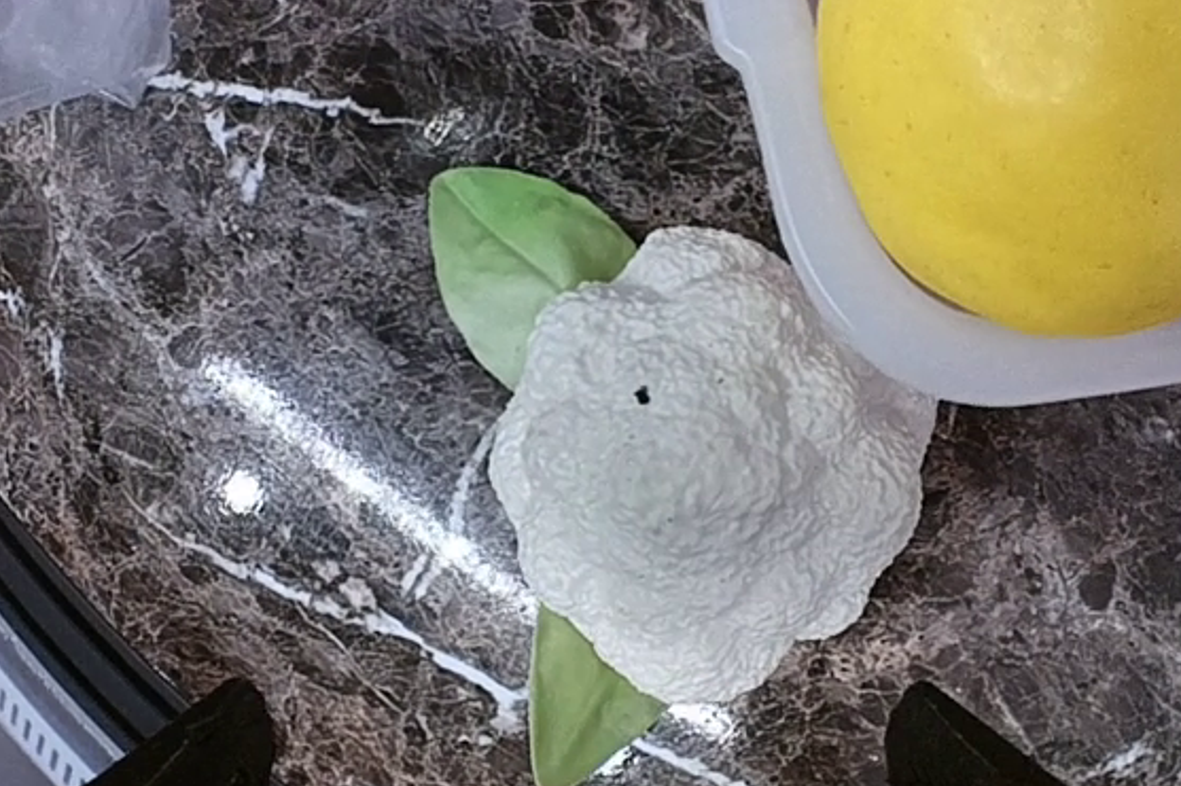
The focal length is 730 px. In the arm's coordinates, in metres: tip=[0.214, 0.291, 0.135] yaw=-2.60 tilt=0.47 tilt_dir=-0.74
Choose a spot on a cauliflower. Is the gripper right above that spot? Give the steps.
Cauliflower: at (704, 469)
Spot straight below the gripper: (619, 609)
Gap right in the image ≈ 0.018 m
Gap up in the image ≈ 0.032 m
Image right, in the arm's axes = (cos(yaw), sin(yaw)) = (cos(-2.60), sin(-2.60)) = (-0.857, -0.516)
Image up, in the arm's axes = (-sin(yaw), cos(yaw)) = (0.516, -0.857)
Move = gap right × image right + gap up × image up = 0.018 × (-0.857, -0.516) + 0.032 × (0.516, -0.857) = (0.001, -0.037) m
Target = tip + move = (0.214, 0.291) + (0.001, -0.037) = (0.215, 0.254) m
Distance to move = √(0.001² + (-0.037)²) = 0.037 m
Lined up (within 0.02 m)? 0.037 ≥ 0.02, so no
